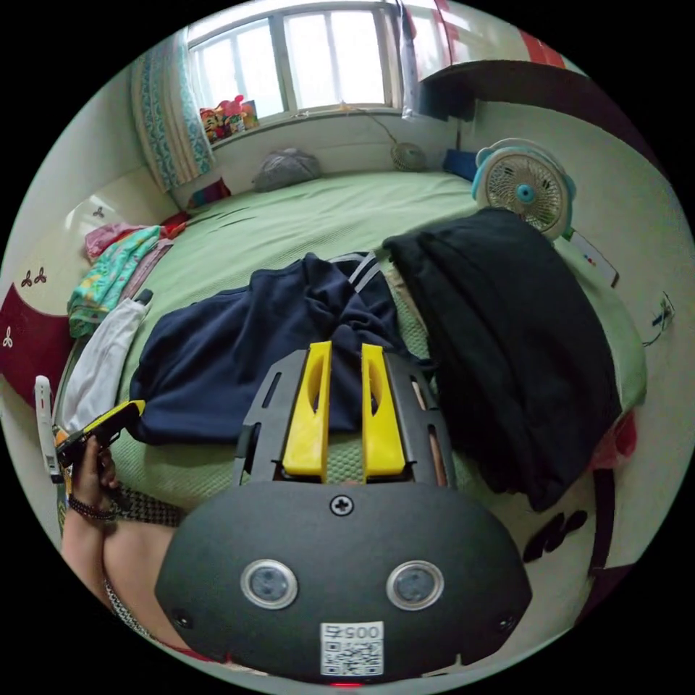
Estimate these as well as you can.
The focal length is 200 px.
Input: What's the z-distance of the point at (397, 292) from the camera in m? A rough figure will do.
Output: 0.30 metres
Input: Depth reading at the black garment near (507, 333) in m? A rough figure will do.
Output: 0.14 metres
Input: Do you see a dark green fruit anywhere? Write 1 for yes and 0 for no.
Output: 0
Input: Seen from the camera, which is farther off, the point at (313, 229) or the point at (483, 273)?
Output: the point at (313, 229)
